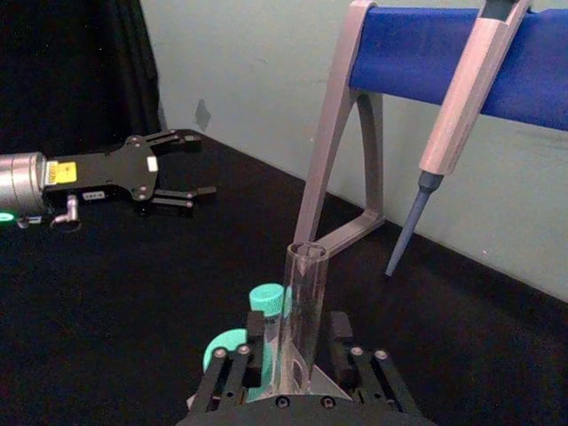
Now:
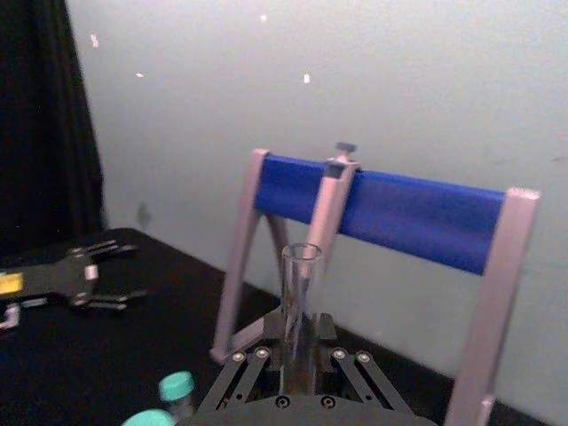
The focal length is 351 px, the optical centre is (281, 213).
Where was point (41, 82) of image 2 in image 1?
out of view
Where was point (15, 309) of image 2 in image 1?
[74, 201]
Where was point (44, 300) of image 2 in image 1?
[103, 193]
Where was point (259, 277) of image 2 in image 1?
[335, 182]
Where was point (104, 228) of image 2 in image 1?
[162, 131]
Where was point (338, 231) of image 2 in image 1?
[480, 111]
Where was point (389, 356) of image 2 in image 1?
[498, 278]
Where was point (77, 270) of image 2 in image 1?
[137, 161]
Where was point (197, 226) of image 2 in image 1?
[263, 125]
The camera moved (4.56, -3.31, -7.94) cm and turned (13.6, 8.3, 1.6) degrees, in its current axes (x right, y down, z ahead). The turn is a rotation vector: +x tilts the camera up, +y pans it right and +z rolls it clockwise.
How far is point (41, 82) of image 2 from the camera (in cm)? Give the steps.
Same point in image 1: out of view, so can't triangulate
Depth ≈ 86.5 cm
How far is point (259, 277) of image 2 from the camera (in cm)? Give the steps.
Same point in image 1: (335, 182)
Lens distortion: small
Without the rotation = (335, 182) rotated by (-13.6, -8.3, -1.6) degrees = (284, 265)
Shift in x = 284 - 259 = 25 px
Pixels from centre = 284 - 281 = 3 px
Depth = (focal length · move right - pixels from centre · move ahead) / shift = (351 · 4.56 - 3 · (-7.94)) / 25 = (1600.56 - (-23.82)) / 25 = 1624.38 / 25 = 65.0 cm
